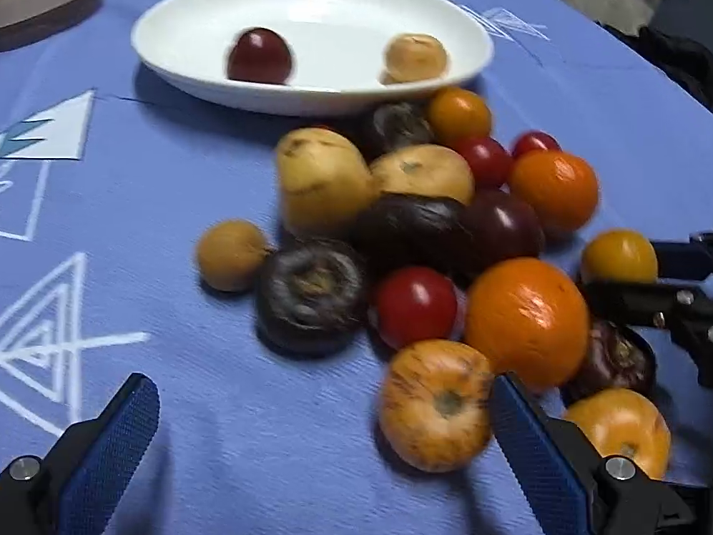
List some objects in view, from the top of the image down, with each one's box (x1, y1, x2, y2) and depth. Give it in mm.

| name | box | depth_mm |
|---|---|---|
| orange fruit | [427, 87, 493, 146] | 214 |
| potato | [276, 128, 378, 237] | 160 |
| red cherry tomato | [511, 130, 561, 160] | 212 |
| red cherry tomato | [453, 137, 512, 189] | 196 |
| potato | [370, 144, 474, 205] | 177 |
| orange fruit | [509, 150, 599, 235] | 172 |
| small brown longan | [196, 219, 271, 293] | 158 |
| orange fruit | [465, 258, 590, 392] | 126 |
| red cherry tomato | [375, 267, 460, 350] | 142 |
| orange fruit | [565, 388, 672, 480] | 105 |

